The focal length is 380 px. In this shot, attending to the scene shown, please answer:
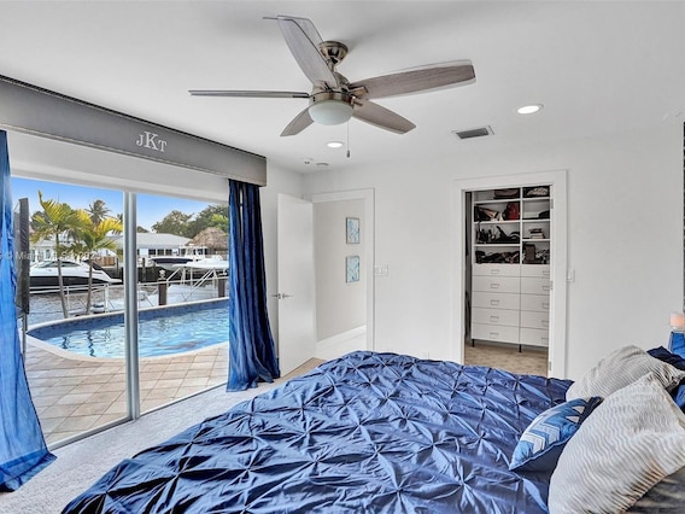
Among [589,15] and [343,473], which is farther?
[589,15]

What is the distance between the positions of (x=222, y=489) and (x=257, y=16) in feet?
6.07

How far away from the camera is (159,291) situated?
3.51 meters

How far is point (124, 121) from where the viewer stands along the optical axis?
9.05ft

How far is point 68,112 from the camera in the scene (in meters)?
2.42

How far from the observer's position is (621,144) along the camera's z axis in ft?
10.8

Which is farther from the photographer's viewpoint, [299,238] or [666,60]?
[299,238]

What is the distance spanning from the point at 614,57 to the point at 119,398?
4213 mm

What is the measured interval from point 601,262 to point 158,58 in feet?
12.1

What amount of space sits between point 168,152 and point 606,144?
3743mm

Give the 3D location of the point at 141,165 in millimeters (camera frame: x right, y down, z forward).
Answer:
(-1660, -751, 3072)

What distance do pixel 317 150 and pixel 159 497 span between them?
3200mm

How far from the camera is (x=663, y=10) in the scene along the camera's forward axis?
5.34 feet

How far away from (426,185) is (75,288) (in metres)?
3.42

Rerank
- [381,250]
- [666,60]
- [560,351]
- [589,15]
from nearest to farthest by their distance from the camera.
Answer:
[589,15] → [666,60] → [560,351] → [381,250]

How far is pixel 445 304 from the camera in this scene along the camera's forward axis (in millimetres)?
4054

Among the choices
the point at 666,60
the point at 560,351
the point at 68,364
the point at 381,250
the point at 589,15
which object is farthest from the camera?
the point at 381,250

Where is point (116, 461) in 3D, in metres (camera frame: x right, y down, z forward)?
(-1.55, 1.40, 2.54)

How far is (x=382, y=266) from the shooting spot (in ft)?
14.5

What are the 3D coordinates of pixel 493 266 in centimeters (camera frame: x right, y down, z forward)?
(214, 13, 543)

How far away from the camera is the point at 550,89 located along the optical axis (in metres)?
2.43

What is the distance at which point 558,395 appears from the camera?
2.03m

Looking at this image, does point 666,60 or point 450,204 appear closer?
point 666,60
